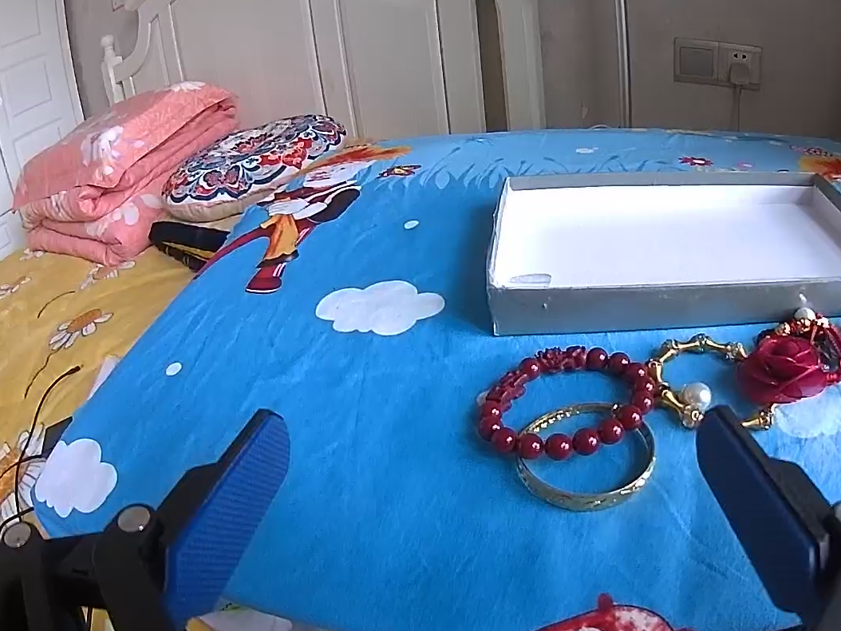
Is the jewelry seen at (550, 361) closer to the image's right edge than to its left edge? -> yes
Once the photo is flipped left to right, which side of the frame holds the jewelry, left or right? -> left
